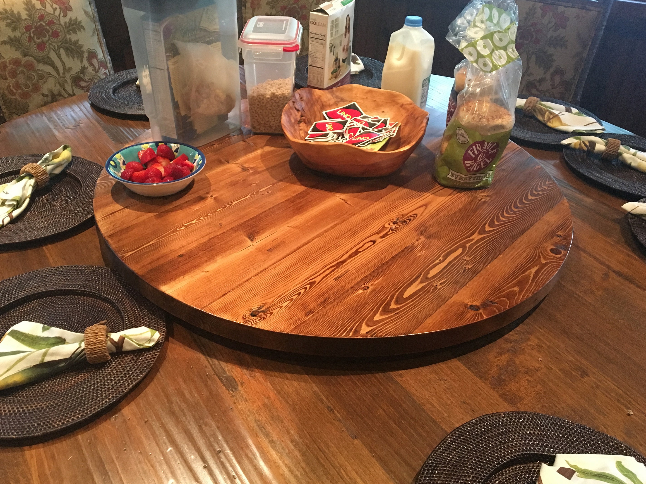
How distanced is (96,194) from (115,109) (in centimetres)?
52

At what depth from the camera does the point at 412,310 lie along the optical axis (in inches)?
29.1

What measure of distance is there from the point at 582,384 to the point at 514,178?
0.56m

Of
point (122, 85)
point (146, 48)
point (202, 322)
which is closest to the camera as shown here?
point (202, 322)

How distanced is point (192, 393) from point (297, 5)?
6.80ft

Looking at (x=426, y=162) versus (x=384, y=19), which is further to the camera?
(x=384, y=19)

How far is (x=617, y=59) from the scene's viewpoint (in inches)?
87.3

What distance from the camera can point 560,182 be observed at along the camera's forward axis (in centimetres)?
121

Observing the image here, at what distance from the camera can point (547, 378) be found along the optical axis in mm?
712

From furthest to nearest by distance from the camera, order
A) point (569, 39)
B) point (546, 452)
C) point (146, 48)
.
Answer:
point (569, 39) → point (146, 48) → point (546, 452)

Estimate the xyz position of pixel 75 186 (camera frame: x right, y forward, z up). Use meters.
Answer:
(-0.59, 1.09, 0.13)

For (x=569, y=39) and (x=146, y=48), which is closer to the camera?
(x=146, y=48)

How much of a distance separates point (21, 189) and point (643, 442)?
1226 mm

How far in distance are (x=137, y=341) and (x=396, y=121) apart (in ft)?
2.80

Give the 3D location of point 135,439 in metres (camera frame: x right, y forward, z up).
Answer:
(-0.25, 0.61, -0.27)

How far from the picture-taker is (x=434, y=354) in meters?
0.75

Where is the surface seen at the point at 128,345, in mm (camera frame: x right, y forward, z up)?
(-297, 688, -157)

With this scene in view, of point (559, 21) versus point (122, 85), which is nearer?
point (122, 85)

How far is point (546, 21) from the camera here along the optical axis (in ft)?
6.13

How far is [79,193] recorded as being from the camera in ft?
3.46

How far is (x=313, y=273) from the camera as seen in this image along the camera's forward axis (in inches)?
31.6

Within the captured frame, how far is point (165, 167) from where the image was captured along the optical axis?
0.99 meters

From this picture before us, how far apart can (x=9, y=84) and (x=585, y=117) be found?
1.92 meters
